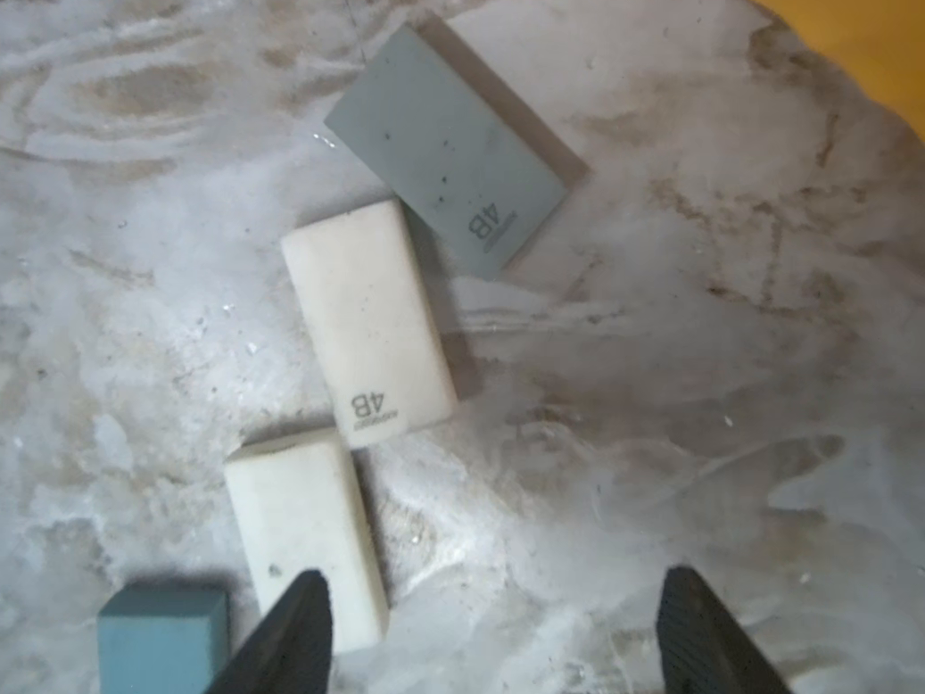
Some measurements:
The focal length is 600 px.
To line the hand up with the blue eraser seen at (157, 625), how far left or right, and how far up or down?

74 mm to the left / 35 mm down.

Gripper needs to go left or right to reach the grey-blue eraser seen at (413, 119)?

Left.

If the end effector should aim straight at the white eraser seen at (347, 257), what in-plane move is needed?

31 mm to the left / 35 mm up.

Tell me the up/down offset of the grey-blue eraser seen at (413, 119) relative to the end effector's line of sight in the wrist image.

59 mm up.

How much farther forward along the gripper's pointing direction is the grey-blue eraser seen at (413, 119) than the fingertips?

52 mm.

